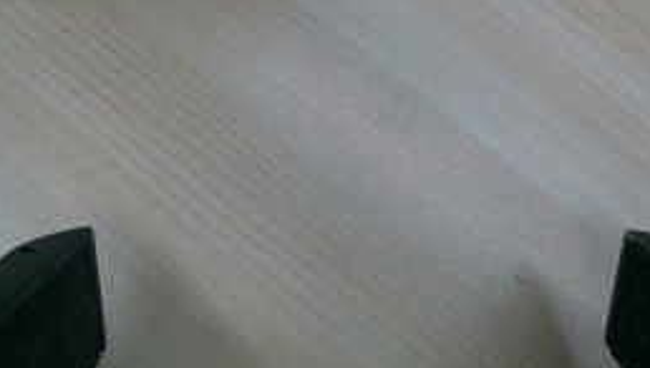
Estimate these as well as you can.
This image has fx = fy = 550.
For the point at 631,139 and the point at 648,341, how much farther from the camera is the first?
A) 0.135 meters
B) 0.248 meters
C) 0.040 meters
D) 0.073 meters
C)
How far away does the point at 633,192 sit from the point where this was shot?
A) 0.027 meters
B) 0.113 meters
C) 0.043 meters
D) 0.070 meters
B)
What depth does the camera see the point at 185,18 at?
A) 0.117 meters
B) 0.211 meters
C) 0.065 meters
A)
